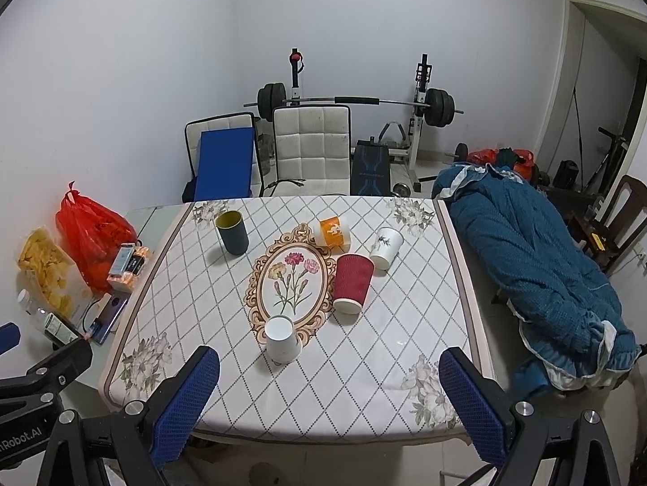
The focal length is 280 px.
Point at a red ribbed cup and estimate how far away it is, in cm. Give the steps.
Pixel: (350, 283)
Edges: (348, 314), (357, 254)
Span in pixels = √((357 − 348)² + (314 − 254)²) = 61 px
True span ≈ 13.3 cm
Distance = focal length × true span / span in pixels = 280 × 13.3 / 61 = 61.0 cm
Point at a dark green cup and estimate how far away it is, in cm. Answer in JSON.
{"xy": [231, 232], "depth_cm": 66.9}
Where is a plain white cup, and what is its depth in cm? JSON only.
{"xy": [282, 338], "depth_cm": 48.1}
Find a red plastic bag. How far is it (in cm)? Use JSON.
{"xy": [90, 239], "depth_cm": 59.9}
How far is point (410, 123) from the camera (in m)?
2.120
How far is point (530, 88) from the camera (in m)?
1.711
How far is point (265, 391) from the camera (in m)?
0.502
